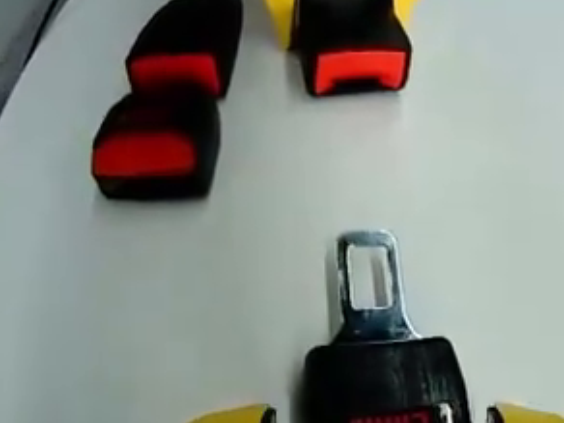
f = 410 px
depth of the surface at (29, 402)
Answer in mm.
~128 mm
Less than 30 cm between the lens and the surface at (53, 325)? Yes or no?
yes
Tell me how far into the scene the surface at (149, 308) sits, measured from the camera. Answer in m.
~0.148 m
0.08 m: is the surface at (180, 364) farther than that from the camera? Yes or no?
yes
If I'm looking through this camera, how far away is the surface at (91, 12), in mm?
~262 mm
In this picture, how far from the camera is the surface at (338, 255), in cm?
~15.1 cm
